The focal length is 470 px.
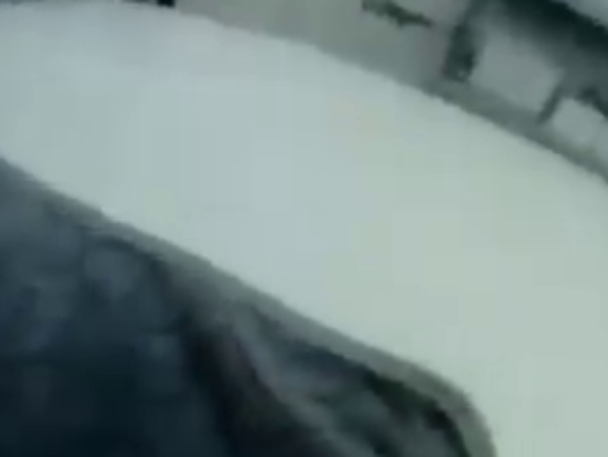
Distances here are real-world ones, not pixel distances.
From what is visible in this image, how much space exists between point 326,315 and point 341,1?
2642 millimetres

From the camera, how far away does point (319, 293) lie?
7.75 inches

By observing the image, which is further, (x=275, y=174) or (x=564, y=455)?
(x=275, y=174)

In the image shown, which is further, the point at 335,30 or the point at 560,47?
the point at 335,30

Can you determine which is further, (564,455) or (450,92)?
(450,92)

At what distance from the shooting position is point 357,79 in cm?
73.9

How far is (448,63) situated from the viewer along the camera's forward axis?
2268mm

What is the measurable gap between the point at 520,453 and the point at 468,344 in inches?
2.34

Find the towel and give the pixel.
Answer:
(3,404)

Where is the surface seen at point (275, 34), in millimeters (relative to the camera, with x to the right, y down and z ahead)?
(-236, -1140, 2654)

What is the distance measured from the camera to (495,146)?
610 mm

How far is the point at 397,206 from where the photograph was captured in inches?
12.03

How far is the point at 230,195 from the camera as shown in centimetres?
25.6

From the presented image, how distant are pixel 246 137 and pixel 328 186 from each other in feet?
0.28

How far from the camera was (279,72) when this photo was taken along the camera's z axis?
606 mm

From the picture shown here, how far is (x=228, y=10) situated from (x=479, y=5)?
1446 mm

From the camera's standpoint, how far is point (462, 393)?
6.24 inches

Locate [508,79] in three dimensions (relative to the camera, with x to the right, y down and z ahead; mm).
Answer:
(882, -718, 1957)
